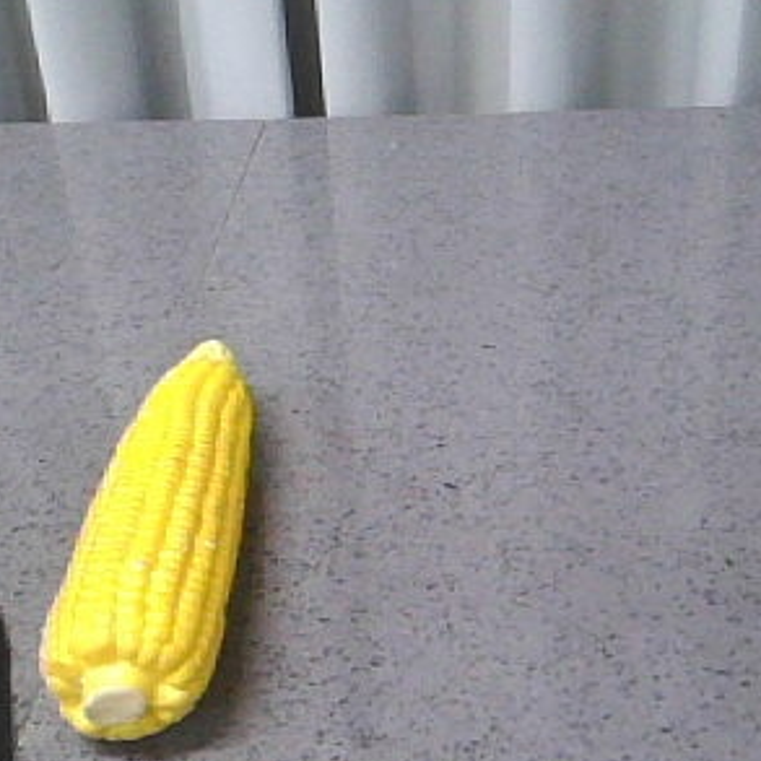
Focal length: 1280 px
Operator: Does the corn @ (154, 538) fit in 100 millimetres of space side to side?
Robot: Yes.
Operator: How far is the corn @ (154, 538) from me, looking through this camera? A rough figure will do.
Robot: 37 centimetres.
